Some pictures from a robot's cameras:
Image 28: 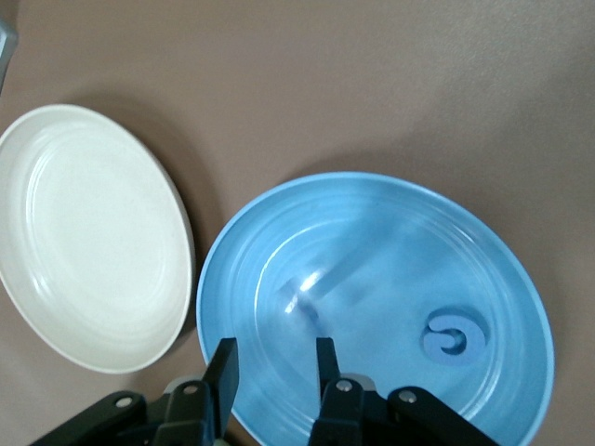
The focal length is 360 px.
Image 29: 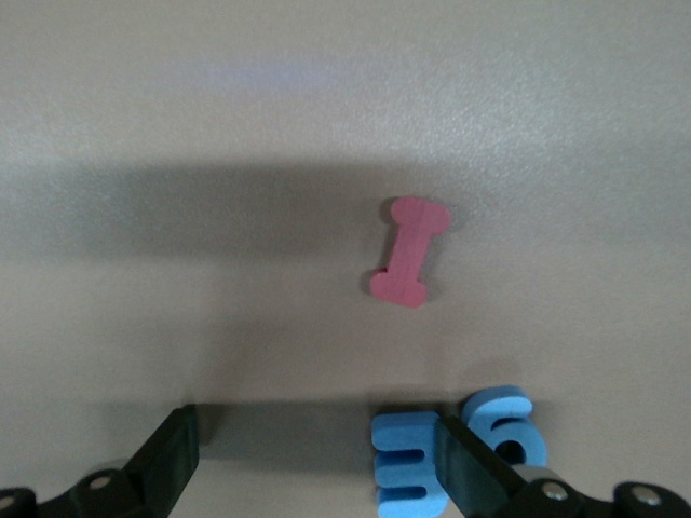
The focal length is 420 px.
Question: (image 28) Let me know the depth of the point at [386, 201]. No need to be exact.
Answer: 194 mm.

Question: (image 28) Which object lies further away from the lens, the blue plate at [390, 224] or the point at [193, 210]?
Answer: The point at [193, 210].

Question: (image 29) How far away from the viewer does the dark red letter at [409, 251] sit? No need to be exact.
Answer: 123 mm.

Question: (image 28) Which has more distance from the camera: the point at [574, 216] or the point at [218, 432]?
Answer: The point at [574, 216].

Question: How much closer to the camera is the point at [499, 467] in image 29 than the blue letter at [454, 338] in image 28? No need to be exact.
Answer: 90 mm.

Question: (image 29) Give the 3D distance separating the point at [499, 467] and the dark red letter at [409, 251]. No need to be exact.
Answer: 62 mm.

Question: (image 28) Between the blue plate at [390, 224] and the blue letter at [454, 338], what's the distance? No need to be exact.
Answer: 72 mm.

